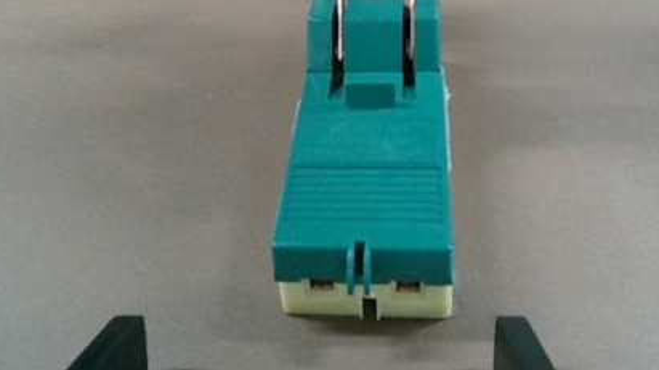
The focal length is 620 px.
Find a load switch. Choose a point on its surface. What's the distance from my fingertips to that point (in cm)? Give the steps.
Where the fingertips would meet: at (318, 356), depth ≈ 16.4 cm
Load switch: at (364, 165), depth ≈ 16.7 cm
Forward = object depth − fingertip depth = 16.7 − 16.4 = 0.3 cm
Right of the fingertips ≈ 1.2 cm
Down from the fingertips ≈ -5.1 cm
Distance = √(forward² + right² + down²) = √(0.3² + 1.2² + (-5.1)²) = 5.2 cm
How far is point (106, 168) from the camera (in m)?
0.212
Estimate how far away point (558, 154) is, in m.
0.211
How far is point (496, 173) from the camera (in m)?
0.205
